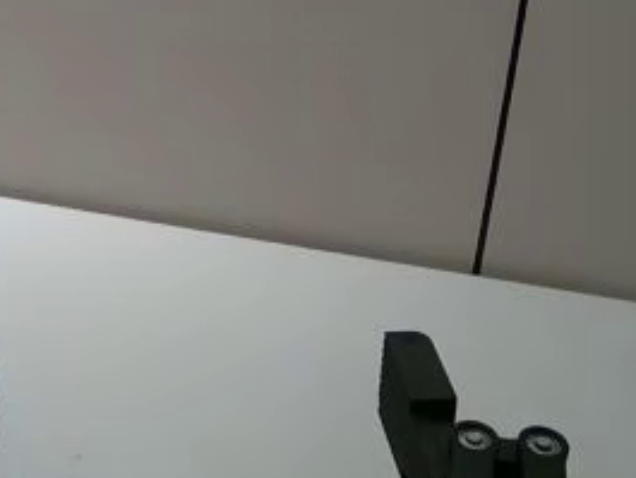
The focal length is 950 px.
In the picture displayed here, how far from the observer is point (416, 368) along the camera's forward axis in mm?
165

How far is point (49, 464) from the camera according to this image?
16.36 inches

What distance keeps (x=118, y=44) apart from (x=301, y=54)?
0.110m

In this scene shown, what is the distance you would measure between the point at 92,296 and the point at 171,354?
6.5 centimetres

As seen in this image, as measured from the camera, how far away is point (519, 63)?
20.69 inches

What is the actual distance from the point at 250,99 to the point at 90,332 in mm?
166

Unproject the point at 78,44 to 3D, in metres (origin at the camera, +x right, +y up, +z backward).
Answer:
(-0.145, 0.117, -0.551)

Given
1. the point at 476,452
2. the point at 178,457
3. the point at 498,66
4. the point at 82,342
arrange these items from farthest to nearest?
the point at 498,66 > the point at 82,342 > the point at 178,457 > the point at 476,452

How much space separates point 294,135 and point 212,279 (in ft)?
0.322

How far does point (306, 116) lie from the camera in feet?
1.828

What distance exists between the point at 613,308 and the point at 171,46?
0.942 ft

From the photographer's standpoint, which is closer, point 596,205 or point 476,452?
point 476,452

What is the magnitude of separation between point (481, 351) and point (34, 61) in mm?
308

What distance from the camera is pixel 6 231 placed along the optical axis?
22.26 inches

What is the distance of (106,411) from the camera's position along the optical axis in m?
0.449

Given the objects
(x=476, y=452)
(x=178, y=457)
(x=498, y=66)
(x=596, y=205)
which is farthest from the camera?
(x=596, y=205)

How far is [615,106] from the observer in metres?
0.532

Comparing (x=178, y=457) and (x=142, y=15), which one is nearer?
(x=178, y=457)

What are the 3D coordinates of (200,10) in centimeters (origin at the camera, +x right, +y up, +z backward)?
(-6.7, 13.1, -53.2)

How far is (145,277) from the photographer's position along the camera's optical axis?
0.543m

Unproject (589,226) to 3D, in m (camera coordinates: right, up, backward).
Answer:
(0.151, 0.009, -0.571)

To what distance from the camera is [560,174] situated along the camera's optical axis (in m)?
0.556

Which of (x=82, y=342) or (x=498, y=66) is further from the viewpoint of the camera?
(x=498, y=66)
